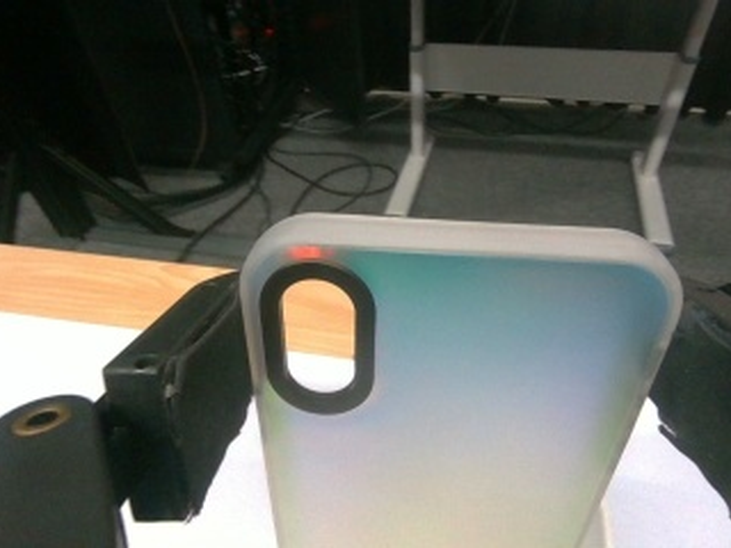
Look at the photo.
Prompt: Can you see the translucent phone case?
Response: yes

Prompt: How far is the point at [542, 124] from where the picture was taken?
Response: 1.86 meters

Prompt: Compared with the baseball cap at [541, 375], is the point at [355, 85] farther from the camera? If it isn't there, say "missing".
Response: missing

